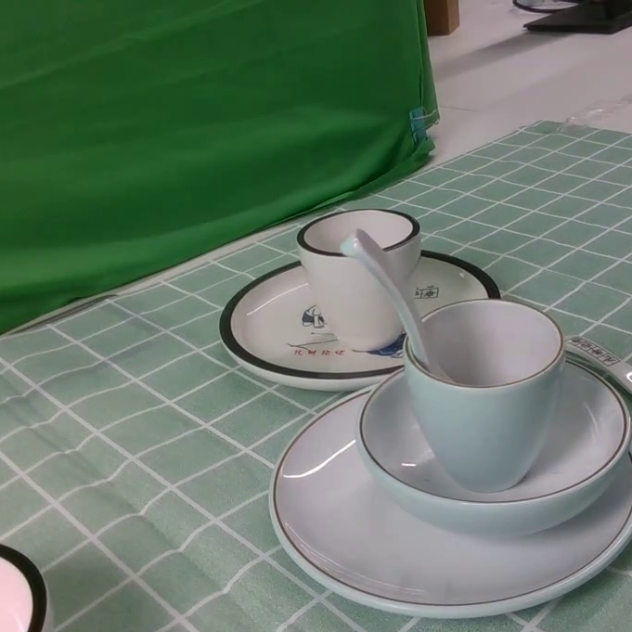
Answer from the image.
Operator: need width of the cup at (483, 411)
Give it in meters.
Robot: 0.068 m
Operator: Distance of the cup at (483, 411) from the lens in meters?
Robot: 0.359 m
